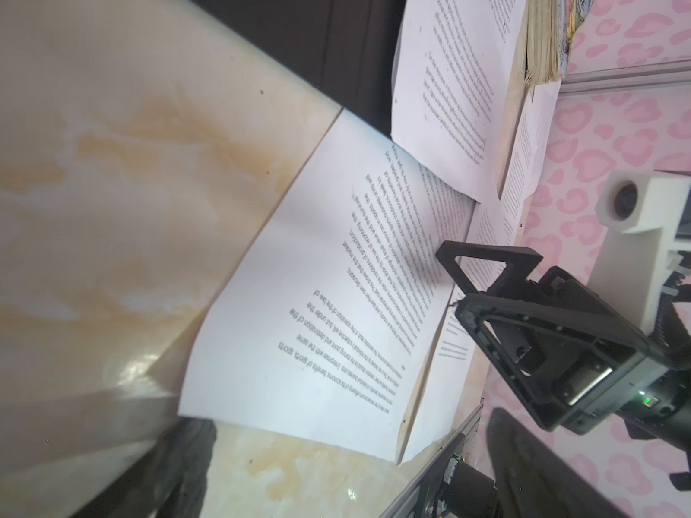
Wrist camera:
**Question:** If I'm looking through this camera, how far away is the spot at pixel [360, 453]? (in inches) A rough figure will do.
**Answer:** around 8 inches

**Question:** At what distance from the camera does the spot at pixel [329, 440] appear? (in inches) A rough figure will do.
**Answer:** around 6 inches

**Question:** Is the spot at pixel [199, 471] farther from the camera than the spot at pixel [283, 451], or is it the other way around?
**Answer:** the spot at pixel [283, 451]

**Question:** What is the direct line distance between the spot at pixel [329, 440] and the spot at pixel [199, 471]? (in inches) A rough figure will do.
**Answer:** around 4 inches

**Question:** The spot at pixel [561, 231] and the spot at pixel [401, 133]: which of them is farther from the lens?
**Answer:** the spot at pixel [561, 231]

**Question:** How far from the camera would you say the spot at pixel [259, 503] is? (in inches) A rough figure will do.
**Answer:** around 5 inches

